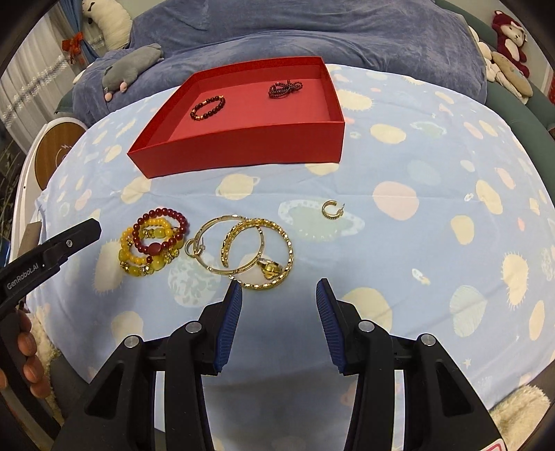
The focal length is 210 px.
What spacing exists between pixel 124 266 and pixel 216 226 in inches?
4.26

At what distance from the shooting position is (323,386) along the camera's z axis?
0.385 feet

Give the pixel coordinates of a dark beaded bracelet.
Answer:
(208, 108)

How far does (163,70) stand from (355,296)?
115.5 centimetres

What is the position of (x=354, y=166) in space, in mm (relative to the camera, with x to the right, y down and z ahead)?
(77, -69, 202)

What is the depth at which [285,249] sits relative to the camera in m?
0.17

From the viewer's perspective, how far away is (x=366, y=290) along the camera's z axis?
5.71 inches

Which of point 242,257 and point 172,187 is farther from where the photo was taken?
point 172,187

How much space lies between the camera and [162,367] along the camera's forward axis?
0.06 metres

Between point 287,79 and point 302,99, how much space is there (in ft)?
0.30

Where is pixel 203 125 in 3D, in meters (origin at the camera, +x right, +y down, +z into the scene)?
(-0.111, -0.159, 0.273)

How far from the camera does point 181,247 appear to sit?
182 mm

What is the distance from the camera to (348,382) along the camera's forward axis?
0.381 feet

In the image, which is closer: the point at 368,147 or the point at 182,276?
the point at 182,276

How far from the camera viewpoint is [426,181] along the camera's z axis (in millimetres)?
184

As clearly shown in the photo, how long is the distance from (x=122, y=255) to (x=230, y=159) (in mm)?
151

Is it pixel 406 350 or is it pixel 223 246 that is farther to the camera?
pixel 223 246

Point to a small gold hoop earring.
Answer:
(330,210)

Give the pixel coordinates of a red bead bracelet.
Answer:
[161, 213]

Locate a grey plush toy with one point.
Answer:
[130,68]

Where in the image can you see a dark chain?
[285,88]

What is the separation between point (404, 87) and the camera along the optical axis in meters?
0.29

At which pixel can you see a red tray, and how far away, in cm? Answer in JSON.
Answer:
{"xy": [243, 149], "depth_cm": 19.6}
